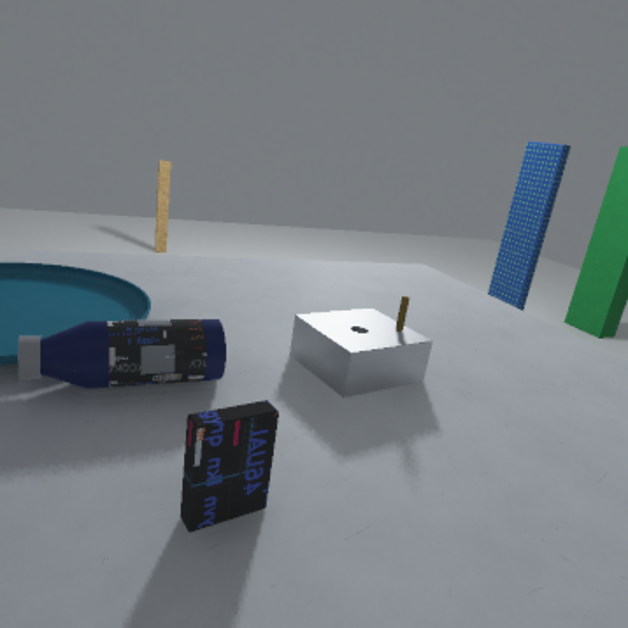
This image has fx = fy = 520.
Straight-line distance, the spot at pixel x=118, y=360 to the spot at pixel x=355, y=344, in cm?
~18.1 centimetres
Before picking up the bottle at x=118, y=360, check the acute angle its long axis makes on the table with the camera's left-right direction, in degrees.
~24°
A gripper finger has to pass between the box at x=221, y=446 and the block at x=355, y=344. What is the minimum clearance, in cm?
~14.1 centimetres
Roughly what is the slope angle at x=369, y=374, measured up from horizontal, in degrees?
~90°
